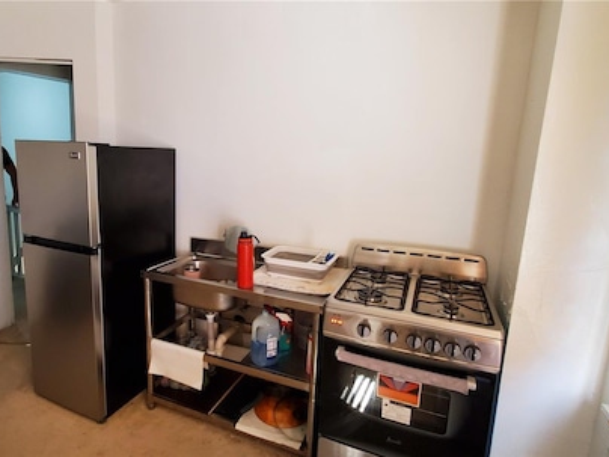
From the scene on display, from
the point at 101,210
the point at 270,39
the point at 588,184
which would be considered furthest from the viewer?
the point at 270,39

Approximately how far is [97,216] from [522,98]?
1.88 m

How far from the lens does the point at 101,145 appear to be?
5.47ft

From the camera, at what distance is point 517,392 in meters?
1.53

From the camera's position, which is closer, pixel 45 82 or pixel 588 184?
pixel 588 184

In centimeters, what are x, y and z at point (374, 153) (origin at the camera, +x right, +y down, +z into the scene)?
(32, -36, 198)

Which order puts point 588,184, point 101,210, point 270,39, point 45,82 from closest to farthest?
1. point 588,184
2. point 101,210
3. point 270,39
4. point 45,82

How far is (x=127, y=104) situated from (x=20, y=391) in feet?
5.83

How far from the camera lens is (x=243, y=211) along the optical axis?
7.29 feet

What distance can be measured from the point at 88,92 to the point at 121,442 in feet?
6.23

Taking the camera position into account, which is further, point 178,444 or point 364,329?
point 178,444

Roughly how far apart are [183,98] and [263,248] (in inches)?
37.9

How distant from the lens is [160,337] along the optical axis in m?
2.02

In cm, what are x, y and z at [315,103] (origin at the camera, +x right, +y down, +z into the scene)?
(4, -62, 200)

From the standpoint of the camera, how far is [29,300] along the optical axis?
1.91 m

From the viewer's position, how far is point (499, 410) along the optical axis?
5.05 ft

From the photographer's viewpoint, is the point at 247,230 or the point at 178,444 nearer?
the point at 178,444

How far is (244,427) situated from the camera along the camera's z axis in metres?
1.90

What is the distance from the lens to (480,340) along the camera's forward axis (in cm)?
144

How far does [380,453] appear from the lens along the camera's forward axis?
162 centimetres

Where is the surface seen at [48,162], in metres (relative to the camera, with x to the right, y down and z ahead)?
(-1.19, -0.31, 1.69)

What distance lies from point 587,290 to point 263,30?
5.67ft

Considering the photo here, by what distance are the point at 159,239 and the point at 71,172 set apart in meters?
0.63
